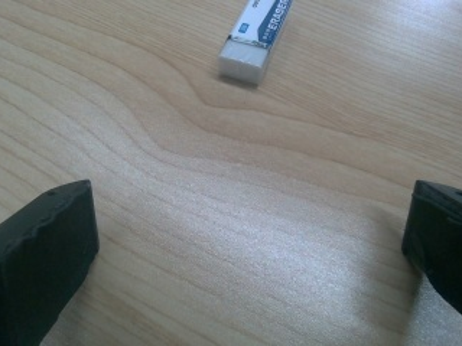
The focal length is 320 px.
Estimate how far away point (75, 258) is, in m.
0.074
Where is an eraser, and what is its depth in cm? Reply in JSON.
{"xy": [257, 36], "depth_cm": 12.2}
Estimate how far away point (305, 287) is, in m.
0.091
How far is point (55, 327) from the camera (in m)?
0.087
